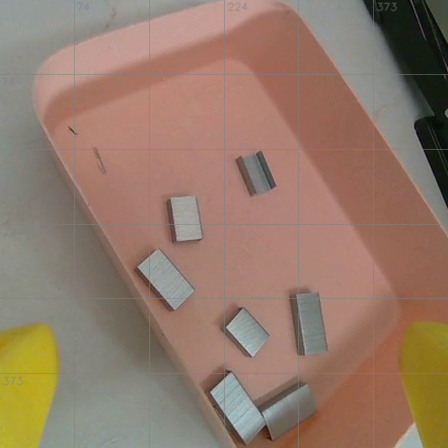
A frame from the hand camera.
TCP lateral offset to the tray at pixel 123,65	left 43 mm
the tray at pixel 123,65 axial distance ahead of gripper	109 mm
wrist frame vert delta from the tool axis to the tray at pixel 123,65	up 40 mm
